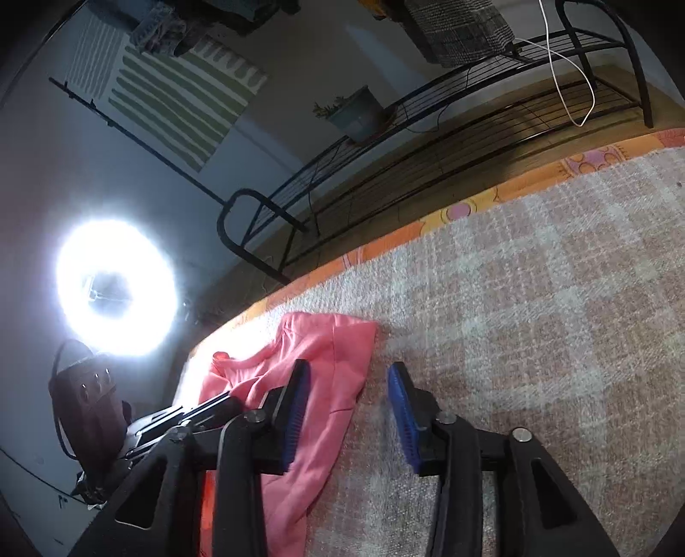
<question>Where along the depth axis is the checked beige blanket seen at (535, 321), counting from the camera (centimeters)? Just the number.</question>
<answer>9.0</answer>
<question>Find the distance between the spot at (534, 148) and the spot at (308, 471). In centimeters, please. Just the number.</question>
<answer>82.6</answer>
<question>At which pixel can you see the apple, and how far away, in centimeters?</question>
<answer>Not visible</answer>
